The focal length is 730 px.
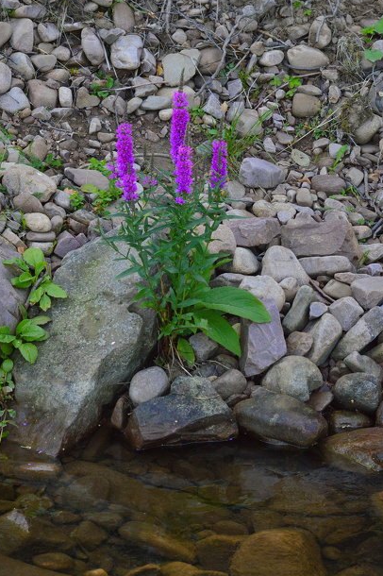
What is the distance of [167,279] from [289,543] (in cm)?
176

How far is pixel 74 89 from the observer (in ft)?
20.4

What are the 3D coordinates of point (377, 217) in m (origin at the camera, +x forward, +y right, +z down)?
(5.71, 1.43, -0.54)

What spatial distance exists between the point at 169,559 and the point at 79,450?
101cm

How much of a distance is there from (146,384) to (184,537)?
1.07 metres

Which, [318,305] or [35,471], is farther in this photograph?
[318,305]

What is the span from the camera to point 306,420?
424 cm

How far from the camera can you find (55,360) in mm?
4340

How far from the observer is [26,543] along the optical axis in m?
3.40

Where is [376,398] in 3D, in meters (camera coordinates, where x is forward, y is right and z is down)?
(4.44, 1.11, 0.66)

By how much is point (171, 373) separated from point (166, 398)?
0.23 metres

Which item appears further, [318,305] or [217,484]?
[318,305]

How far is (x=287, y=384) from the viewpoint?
4431mm

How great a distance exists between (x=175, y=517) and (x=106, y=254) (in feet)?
5.91

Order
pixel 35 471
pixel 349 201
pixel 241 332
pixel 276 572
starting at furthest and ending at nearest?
1. pixel 349 201
2. pixel 241 332
3. pixel 35 471
4. pixel 276 572

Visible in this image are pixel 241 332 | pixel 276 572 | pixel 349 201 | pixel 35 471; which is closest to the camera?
pixel 276 572

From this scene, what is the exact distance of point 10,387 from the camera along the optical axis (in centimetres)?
429

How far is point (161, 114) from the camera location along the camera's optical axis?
6.17 meters

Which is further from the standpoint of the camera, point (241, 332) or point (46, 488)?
point (241, 332)

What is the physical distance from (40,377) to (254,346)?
130cm

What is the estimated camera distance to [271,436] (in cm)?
429

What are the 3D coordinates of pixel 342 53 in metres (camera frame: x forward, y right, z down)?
(6.49, 1.33, -2.06)

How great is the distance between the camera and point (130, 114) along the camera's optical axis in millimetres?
6207
